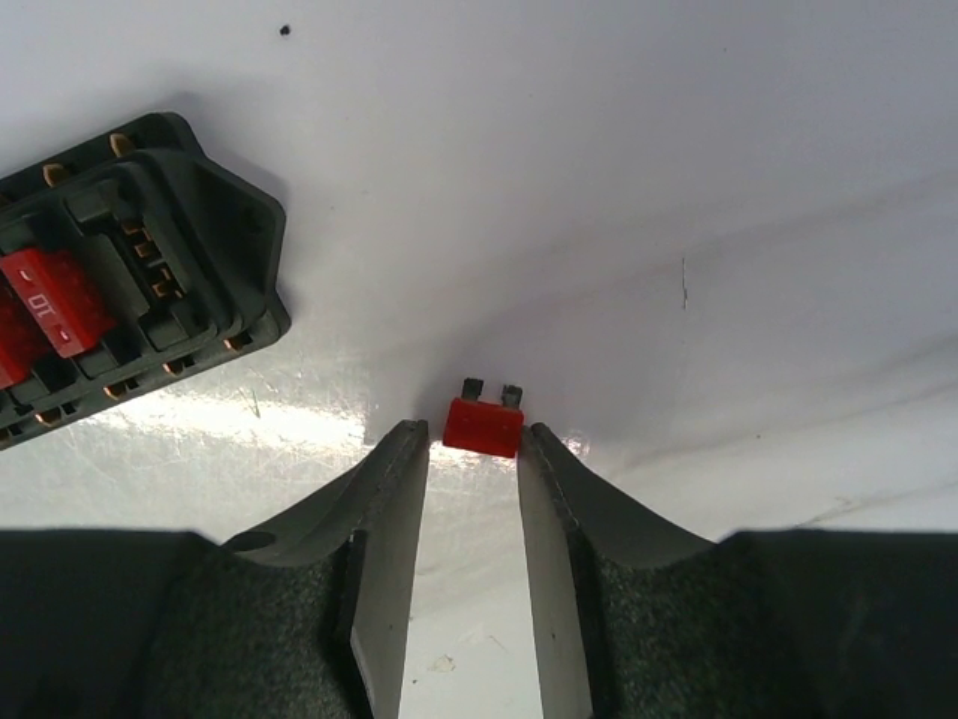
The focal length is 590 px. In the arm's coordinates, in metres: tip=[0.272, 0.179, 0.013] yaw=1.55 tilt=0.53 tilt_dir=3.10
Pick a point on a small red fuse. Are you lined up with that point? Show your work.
Small red fuse: pixel (484, 427)
Spot straight below the gripper: (461, 434)
Offset right in the image ≈ 0.006 m
Offset up in the image ≈ 0.004 m
Image right, in the arm's axes = (cos(yaw), sin(yaw)) = (cos(1.55), sin(1.55)) = (0.021, 1.000)
Image up, in the arm's axes = (-sin(yaw), cos(yaw)) = (-1.000, 0.021)
Move = offset right × image right + offset up × image up = 0.006 × (0.021, 1.000) + 0.004 × (-1.000, 0.021) = (-0.004, 0.006) m
Target = tip + move = (0.272, 0.179) + (-0.004, 0.006) = (0.268, 0.185) m
Length of the move = √((-0.004)² + 0.006²) = 0.007 m
Lined up (within 0.02 m)? 0.007 < 0.02, so yes
